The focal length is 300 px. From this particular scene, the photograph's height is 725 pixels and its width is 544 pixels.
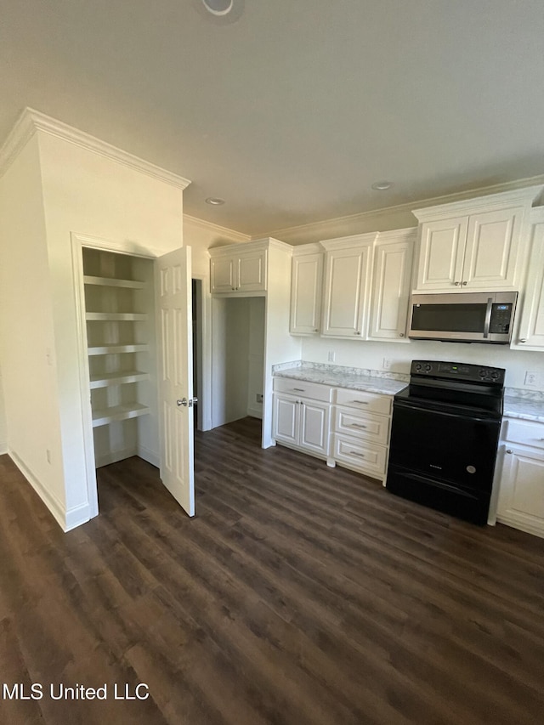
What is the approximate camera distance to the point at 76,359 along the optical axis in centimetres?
209

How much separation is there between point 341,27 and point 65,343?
2253 mm

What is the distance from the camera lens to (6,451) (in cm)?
321

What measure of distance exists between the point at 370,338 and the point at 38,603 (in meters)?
3.19

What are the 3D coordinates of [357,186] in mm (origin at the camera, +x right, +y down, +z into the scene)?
(759, -1564, 2637)

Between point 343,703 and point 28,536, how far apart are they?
2215mm

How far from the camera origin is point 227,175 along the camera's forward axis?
8.11 feet

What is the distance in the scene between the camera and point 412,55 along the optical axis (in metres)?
1.33

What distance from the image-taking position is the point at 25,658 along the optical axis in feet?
4.52

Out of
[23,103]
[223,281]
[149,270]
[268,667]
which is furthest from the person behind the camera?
[223,281]

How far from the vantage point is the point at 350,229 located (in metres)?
3.49

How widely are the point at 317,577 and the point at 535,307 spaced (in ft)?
8.36

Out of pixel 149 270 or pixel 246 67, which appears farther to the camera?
pixel 149 270

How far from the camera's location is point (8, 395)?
3014 millimetres

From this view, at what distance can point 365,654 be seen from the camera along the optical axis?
4.70 ft

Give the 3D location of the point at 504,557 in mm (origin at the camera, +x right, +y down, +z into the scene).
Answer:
(1598, 1338, 2039)

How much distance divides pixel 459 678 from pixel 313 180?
3.25 metres

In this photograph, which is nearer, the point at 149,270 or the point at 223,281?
the point at 149,270

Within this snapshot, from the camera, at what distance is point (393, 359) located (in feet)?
10.7

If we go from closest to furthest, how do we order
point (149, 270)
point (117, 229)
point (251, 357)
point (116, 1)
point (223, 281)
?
point (116, 1) → point (117, 229) → point (149, 270) → point (223, 281) → point (251, 357)

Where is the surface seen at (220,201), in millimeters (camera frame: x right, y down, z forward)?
(-525, -1648, 3027)

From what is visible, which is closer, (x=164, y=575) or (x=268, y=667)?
(x=268, y=667)

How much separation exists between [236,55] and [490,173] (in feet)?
7.11
